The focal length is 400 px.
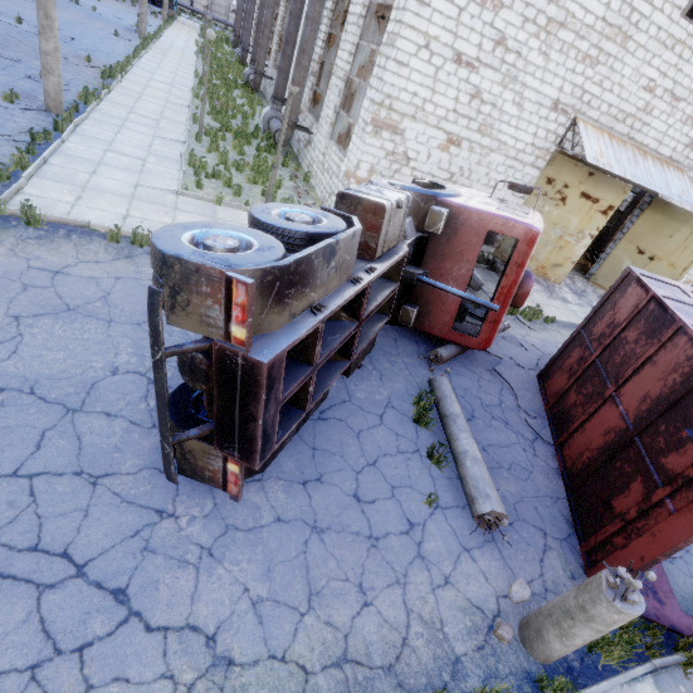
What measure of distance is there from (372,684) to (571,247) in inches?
613

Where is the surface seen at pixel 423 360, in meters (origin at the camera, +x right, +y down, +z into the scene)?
(1.69, 0.32, 8.84)

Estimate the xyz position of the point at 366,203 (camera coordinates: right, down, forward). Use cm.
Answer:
(29, -207, 598)

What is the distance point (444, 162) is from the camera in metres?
13.1

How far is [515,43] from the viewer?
11503 mm

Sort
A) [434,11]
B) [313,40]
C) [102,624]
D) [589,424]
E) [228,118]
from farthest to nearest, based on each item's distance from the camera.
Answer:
[228,118] > [313,40] > [434,11] > [589,424] > [102,624]

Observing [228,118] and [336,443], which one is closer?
[336,443]

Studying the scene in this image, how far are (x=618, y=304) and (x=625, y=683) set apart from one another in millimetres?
6288

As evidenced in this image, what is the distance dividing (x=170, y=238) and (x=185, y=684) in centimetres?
397

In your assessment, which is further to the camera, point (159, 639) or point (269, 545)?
point (269, 545)

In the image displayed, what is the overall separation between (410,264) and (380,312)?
1.25 metres

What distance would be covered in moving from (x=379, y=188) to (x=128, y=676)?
6.87 meters

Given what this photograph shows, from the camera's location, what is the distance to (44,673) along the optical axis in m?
3.09

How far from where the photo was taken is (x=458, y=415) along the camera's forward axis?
7.00 m

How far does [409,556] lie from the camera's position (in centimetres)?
498

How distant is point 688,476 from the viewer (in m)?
4.85

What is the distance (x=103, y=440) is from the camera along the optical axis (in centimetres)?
484

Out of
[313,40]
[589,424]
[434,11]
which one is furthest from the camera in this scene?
[313,40]

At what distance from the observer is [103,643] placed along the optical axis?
336 cm

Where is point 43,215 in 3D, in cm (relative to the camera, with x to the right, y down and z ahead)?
(-595, -255, 804)

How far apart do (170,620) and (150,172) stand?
1182 centimetres

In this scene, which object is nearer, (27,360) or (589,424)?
(27,360)

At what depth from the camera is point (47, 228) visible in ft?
26.1
